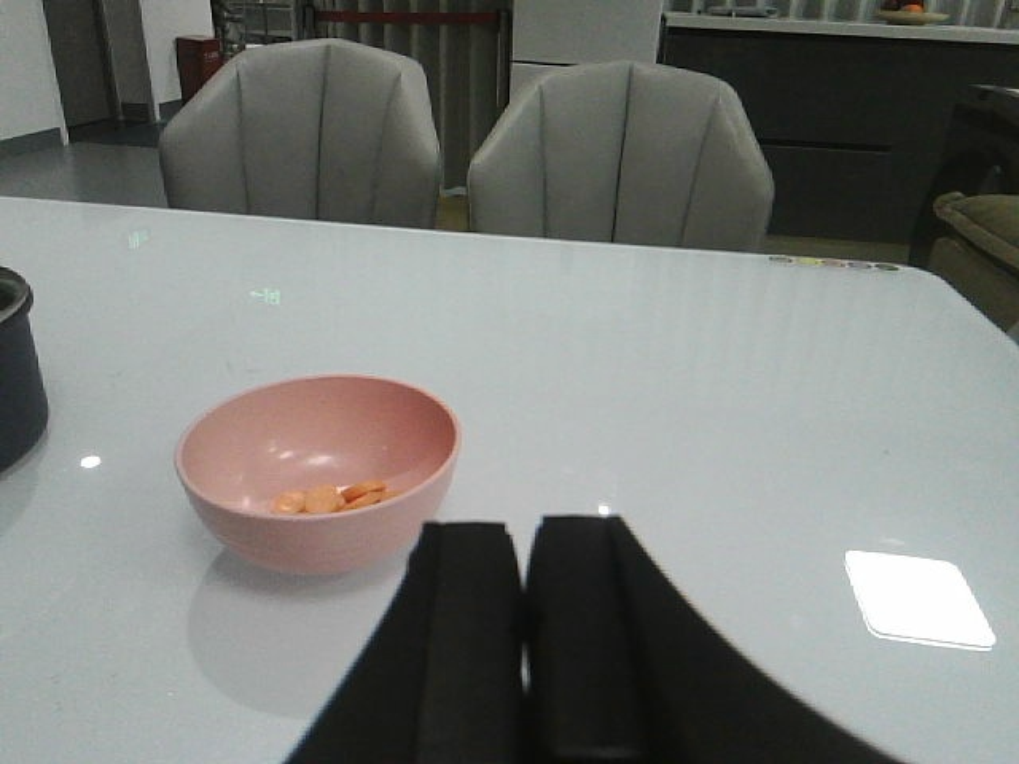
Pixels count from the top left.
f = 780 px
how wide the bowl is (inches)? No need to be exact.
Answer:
5 inches
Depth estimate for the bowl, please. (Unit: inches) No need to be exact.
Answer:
17 inches
